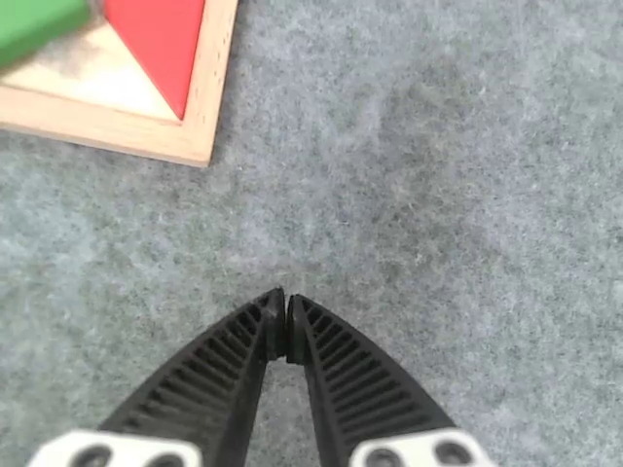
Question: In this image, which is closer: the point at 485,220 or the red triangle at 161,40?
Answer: red triangle at 161,40

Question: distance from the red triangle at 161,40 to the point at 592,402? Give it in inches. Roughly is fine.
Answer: 8

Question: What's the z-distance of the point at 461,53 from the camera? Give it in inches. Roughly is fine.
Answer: 7

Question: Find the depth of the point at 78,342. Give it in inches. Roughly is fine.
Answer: 5

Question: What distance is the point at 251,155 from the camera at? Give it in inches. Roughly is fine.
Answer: 6

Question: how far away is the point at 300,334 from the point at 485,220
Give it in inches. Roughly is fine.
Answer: 3

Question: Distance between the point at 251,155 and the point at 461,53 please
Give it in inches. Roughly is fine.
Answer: 4

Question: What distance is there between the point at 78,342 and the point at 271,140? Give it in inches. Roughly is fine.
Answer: 3

